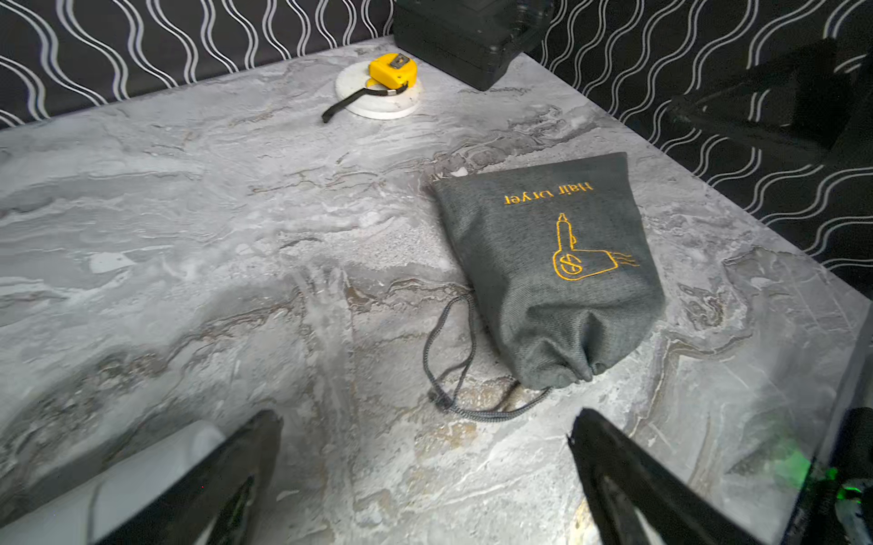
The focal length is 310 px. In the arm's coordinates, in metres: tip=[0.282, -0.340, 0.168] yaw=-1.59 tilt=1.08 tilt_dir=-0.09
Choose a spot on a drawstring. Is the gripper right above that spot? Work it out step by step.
Drawstring: pixel (447, 403)
Going straight down, the gripper lands at: (402, 460)
Offset right in the picture ≈ 0.033 m
Offset up in the picture ≈ 0.037 m
Picture right, in the arm's axes = (cos(yaw), sin(yaw)) = (cos(-1.59), sin(-1.59)) = (-0.019, -1.000)
Picture up, in the arm's axes = (-sin(yaw), cos(yaw)) = (1.000, -0.019)
Move = offset right × picture right + offset up × picture up = 0.033 × (-0.019, -1.000) + 0.037 × (1.000, -0.019) = (0.036, -0.034) m
New position = tip + move = (0.282, -0.340) + (0.036, -0.034) = (0.318, -0.374) m
Length of the move = √(0.036² + (-0.034)²) = 0.050 m
Lined up (within 0.02 m)? 0.050 ≥ 0.02, so no
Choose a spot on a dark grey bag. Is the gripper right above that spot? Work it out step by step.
Dark grey bag: pixel (544, 228)
Going straight down, the gripper lands at: (402, 460)
Offset right in the picture ≈ 0.116 m
Offset up in the picture ≈ 0.165 m
Picture right, in the arm's axes = (cos(yaw), sin(yaw)) = (cos(-1.59), sin(-1.59)) = (-0.019, -1.000)
Picture up, in the arm's axes = (-sin(yaw), cos(yaw)) = (1.000, -0.019)
Move = offset right × picture right + offset up × picture up = 0.116 × (-0.019, -1.000) + 0.165 × (1.000, -0.019) = (0.163, -0.119) m
New position = tip + move = (0.282, -0.340) + (0.163, -0.119) = (0.445, -0.459) m
Length of the move = √(0.163² + (-0.119)²) = 0.202 m
Lined up (within 0.02 m)? 0.202 ≥ 0.02, so no
